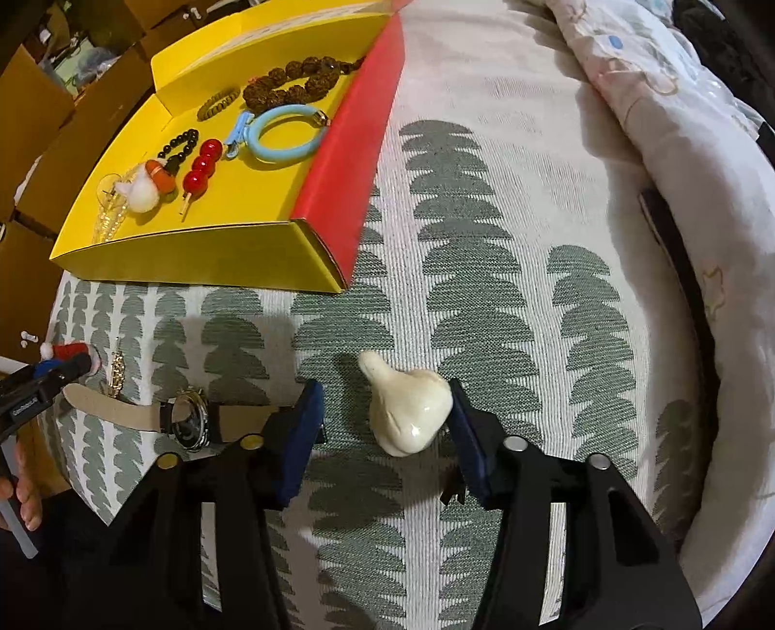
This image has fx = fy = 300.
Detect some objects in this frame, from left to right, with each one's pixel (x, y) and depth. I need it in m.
- black beaded bracelet: [190, 137]; 0.207 m
- wristwatch with beige strap: [195, 423]; 0.136 m
- light blue bracelet: [252, 133]; 0.161 m
- brown beaded bracelet: [261, 94]; 0.189 m
- white garlic bulb: [407, 410]; 0.095 m

